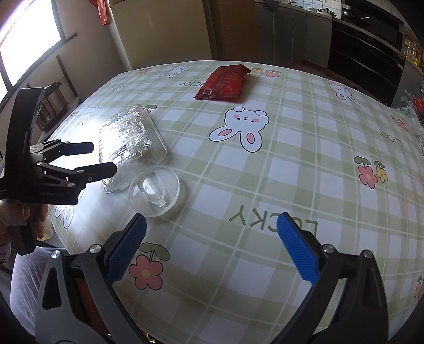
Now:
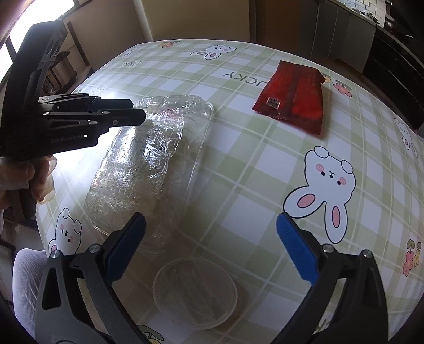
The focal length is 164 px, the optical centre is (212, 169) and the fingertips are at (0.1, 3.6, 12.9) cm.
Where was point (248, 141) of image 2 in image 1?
[189, 113]
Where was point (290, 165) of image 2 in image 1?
[214, 118]
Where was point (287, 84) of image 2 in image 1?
[217, 79]
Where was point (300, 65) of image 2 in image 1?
[230, 65]
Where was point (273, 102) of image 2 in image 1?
[207, 91]
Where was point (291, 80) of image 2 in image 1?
[220, 75]
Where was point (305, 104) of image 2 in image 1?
[228, 87]
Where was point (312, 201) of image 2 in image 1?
[229, 132]
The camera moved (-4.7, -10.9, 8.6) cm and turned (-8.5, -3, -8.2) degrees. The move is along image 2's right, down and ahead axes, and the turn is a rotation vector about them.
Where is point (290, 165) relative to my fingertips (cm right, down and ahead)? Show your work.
Match in image 1: (214, 118)
Lens distortion: small
With the camera's turn undone = (214, 118) rotated by (8.5, 3, 8.2) degrees = (233, 91)
Disparity in y = 91 - 165 = -74 px
Pixels from centre = 91 - 169 = -78 px
Depth = (focal length * move down - pixels from centre * move ahead) / disparity = (164 * (-10.9) - (-78) * 8.6) / (-74) = (-1787.6 - (-670.8)) / (-74) = -1116.8 / (-74) = 15.1 cm
Right of the camera: about 7.9 cm
Down from the camera: about -0.5 cm
From the fingertips = (right, down, depth) - fingertips = (7.9, -0.5, 15.1) - (0.1, 3.6, 12.9) = (7.8, -4.1, 2.2) cm
Is that point where the fingertips would close? no
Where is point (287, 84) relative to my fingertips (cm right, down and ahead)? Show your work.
Match in image 1: (217, 79)
Lens distortion: too large to triangulate
Estimated depth: about 18.4 cm
Right of the camera: about 10.3 cm
Down from the camera: about -11.7 cm
From the fingertips = (right, down, depth) - fingertips = (10.3, -11.7, 18.4) - (0.1, 3.6, 12.9) = (10.2, -15.3, 5.5) cm
Is that point where the fingertips would close? no
